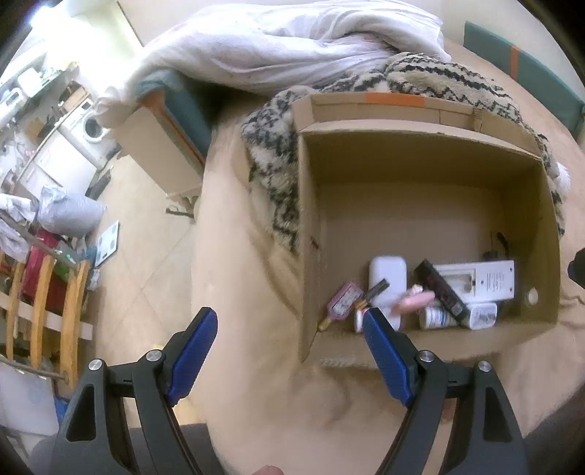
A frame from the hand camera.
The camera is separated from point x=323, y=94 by 29.0 centimeters.
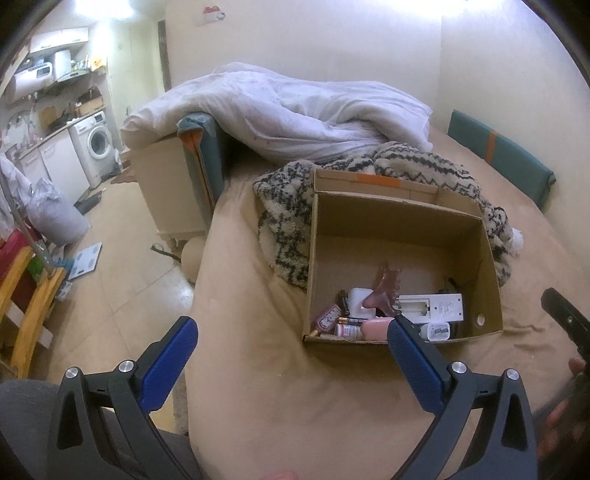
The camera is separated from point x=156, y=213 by 89.6 centimeters.
